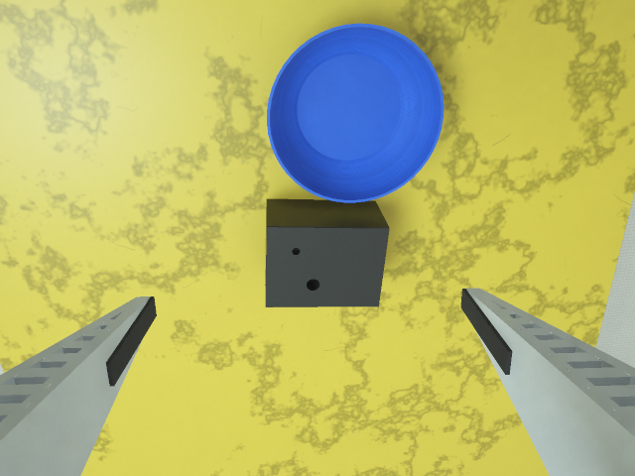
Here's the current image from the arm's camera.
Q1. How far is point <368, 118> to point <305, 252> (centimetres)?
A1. 10.0 cm

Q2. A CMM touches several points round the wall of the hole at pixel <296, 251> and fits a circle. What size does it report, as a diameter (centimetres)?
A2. 0.5 cm

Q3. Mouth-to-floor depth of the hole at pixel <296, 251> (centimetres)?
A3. 0.6 cm

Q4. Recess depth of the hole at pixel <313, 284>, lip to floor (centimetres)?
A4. 1.0 cm

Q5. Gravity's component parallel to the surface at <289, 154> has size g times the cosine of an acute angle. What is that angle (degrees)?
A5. 31 deg

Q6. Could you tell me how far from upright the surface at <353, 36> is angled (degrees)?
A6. 35 deg

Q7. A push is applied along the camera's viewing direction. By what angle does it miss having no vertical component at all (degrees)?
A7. 63 deg

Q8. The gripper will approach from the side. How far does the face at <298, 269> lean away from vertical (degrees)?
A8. 90 deg

